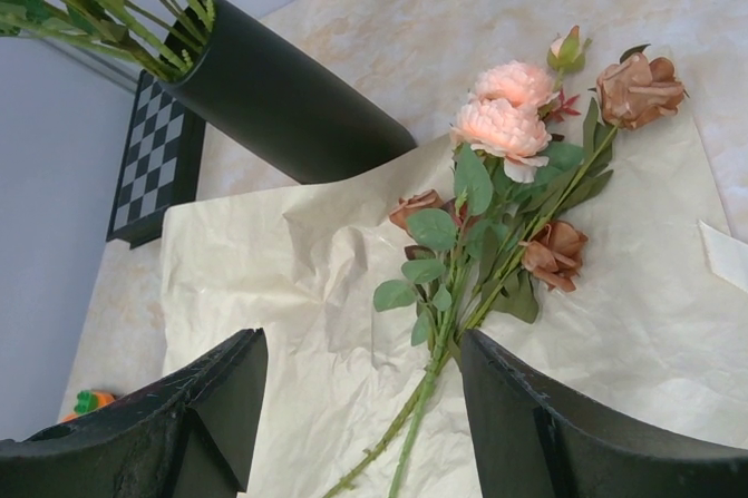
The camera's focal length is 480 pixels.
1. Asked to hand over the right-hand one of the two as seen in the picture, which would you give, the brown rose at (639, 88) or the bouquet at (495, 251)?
The brown rose.
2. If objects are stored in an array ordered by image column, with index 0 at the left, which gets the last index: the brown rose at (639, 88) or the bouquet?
The brown rose.
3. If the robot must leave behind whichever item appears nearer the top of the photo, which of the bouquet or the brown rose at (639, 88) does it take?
The bouquet.
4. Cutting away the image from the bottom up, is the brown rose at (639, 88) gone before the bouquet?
No.
